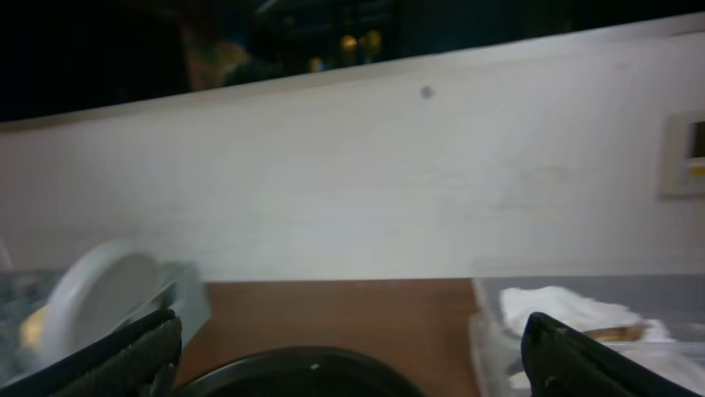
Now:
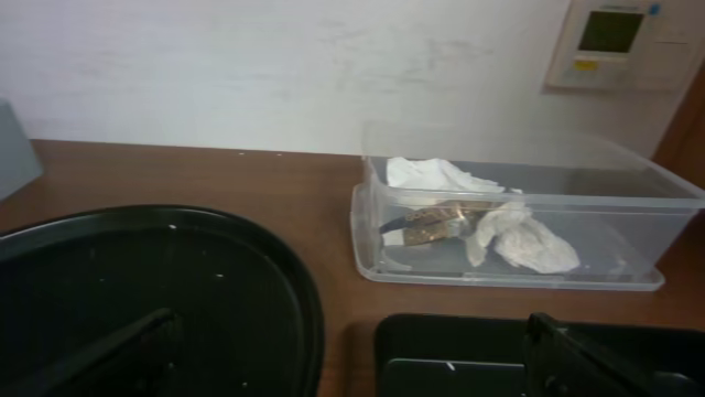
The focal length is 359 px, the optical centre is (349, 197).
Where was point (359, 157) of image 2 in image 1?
[469, 280]
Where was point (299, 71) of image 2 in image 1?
[405, 210]
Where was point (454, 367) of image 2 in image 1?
out of view
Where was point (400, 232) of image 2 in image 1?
[525, 374]
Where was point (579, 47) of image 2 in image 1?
[691, 156]
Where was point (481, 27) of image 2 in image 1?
[573, 151]
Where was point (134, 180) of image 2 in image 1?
[278, 317]
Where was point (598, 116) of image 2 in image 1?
out of view
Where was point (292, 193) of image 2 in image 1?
[412, 326]
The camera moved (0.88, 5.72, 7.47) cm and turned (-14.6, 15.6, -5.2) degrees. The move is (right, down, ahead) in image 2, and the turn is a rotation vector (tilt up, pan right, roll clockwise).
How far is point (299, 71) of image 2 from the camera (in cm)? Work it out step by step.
Same point in image 1: (405, 210)
Lens distortion: small
Corrected for the turn = (405, 210) rotated by (14.6, -15.6, 5.2) degrees = (309, 118)
Disparity in y = 118 − 71 = 47 px
Pixels from centre = 118 − 197 = -79 px
Depth = (focal length × move down − pixels from centre × move ahead) ÷ disparity = (359 × 5.72 − (-79) × 7.47) ÷ 47 = (2053.48 − (-590.13)) ÷ 47 = 2643.61 ÷ 47 = 56.2 cm
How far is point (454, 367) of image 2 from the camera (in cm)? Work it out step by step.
Same point in image 1: out of view, so can't triangulate
Estimated depth ≈ 27.3 cm
